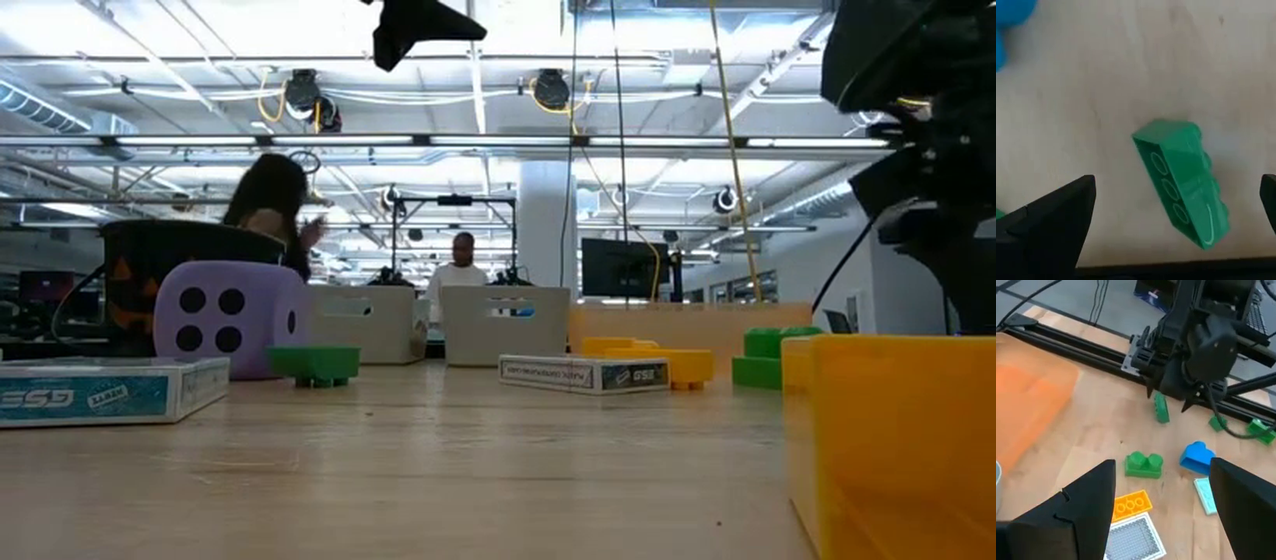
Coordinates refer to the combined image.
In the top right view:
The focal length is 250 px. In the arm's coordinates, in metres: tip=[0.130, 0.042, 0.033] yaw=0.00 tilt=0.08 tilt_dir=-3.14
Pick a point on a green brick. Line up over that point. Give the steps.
Green brick: at (1183, 180)
Where the gripper would land: (1177, 175)
Gap right in the picture ≈ 0.003 m
Gap up in the picture ≈ -0.003 m
Picture right, in the arm's axes = (cos(yaw), sin(yaw)) = (cos(0.00), sin(0.00)) = (1.000, 0.000)
Picture up, in the arm's axes = (-sin(yaw), cos(yaw)) = (0.000, 1.000)
Move = gap right × picture right + gap up × picture up = 0.003 × (1.000, 0.000) + (-0.003) × (0.000, 1.000) = (0.003, -0.003) m
Target = tip + move = (0.130, 0.042) + (0.003, -0.003) = (0.133, 0.039) m
Distance to move = √(0.003² + (-0.003)²) = 0.004 m
Lined up to begin with (within 0.02 m)? 0.004 < 0.02, so yes
